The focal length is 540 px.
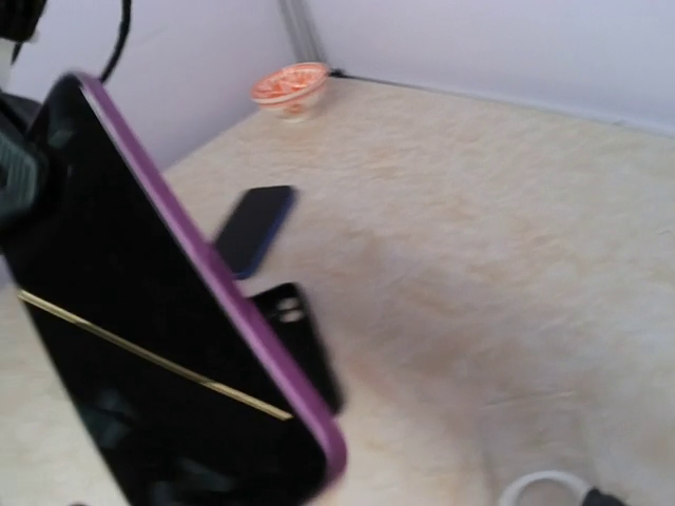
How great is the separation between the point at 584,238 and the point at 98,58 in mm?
663

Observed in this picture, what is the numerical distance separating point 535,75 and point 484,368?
43.0 centimetres

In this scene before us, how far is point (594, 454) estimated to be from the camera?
29.6 centimetres

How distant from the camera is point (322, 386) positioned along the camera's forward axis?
0.392m

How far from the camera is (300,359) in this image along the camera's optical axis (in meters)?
0.419

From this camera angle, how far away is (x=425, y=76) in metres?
0.778

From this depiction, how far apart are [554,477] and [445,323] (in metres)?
0.149

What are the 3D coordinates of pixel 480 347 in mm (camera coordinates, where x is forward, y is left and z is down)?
(384, -109, 69)

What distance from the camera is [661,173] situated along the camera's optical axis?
472 millimetres

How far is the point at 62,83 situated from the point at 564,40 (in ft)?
1.916

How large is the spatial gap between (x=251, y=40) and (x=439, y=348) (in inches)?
26.17

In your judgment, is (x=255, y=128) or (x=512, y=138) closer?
(x=512, y=138)

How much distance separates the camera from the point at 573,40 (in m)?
0.565

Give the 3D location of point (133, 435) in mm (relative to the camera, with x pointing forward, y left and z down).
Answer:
(132, 52, 48)

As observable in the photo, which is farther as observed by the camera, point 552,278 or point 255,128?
point 255,128

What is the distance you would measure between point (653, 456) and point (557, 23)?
48.5cm

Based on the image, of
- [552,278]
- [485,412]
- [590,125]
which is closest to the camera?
[485,412]

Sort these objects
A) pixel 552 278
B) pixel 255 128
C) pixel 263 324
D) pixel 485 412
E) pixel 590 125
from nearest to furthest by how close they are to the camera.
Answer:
pixel 263 324 → pixel 485 412 → pixel 552 278 → pixel 590 125 → pixel 255 128

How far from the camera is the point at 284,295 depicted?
1.590 feet

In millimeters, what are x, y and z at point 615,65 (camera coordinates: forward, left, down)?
(543, -318, -210)

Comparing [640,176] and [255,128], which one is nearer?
[640,176]

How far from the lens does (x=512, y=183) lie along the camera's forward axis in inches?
20.58

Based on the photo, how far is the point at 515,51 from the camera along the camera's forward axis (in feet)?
2.077
